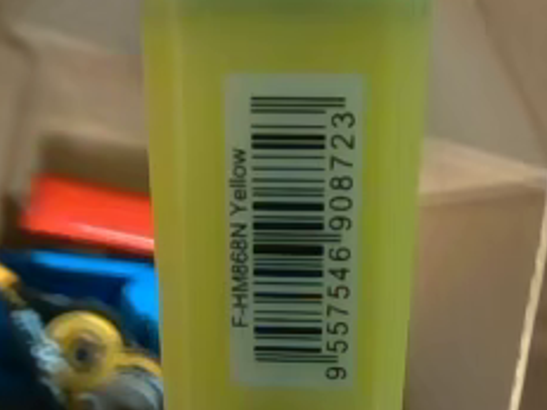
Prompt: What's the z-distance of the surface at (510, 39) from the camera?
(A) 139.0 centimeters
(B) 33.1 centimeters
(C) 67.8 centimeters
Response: B

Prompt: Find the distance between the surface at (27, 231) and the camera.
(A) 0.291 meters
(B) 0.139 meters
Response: A

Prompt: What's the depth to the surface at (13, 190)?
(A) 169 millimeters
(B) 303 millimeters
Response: B

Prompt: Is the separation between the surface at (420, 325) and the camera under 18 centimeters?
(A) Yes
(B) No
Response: B

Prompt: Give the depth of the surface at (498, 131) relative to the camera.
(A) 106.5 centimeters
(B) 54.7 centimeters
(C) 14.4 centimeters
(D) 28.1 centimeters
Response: D

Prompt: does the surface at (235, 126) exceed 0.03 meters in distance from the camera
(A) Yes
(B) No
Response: A

